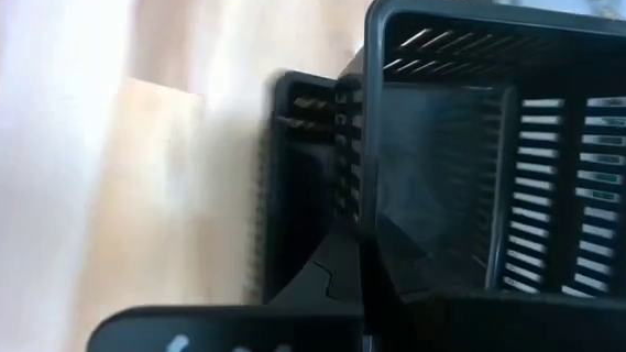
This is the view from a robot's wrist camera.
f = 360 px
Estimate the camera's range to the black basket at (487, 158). Approx. 7.5 in.
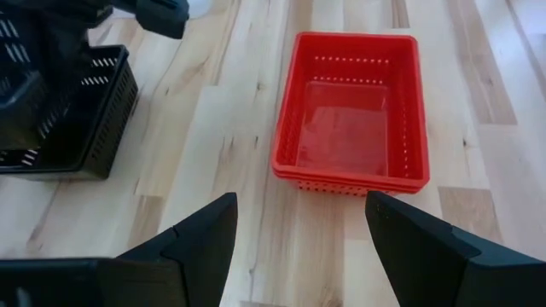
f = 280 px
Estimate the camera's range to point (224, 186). Approx. 11.2 in.
